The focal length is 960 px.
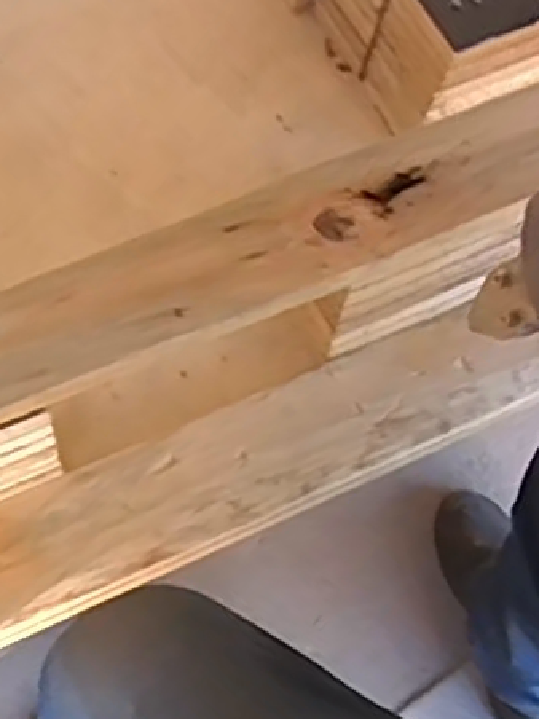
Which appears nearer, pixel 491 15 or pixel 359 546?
pixel 491 15

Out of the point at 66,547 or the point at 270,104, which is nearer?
the point at 66,547

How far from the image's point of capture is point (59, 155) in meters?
0.575

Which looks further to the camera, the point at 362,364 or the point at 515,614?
the point at 515,614

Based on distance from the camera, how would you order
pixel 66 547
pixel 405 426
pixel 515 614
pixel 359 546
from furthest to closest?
1. pixel 359 546
2. pixel 515 614
3. pixel 405 426
4. pixel 66 547

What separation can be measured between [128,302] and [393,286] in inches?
5.40

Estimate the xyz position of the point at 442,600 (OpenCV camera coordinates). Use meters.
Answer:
(0.194, 0.274, 1.088)

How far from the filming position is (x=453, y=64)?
0.542 metres

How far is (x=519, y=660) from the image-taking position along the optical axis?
3.009 ft

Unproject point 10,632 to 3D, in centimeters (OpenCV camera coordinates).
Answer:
(-12.3, 13.0, 43.6)

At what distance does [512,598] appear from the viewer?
887 millimetres

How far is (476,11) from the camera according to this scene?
546 mm

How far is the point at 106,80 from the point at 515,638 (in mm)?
625

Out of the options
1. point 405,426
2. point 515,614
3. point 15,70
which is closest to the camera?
point 405,426

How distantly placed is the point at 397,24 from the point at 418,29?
20 millimetres

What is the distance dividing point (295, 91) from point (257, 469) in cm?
26.0

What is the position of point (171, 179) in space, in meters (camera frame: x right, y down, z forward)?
(-0.060, -0.106, 0.584)

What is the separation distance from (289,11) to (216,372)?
262mm

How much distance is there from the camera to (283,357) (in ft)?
1.714

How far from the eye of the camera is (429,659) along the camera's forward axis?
1.056 m

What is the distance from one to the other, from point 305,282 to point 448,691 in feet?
2.487

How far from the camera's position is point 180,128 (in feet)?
1.966

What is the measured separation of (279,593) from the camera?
1.046 metres
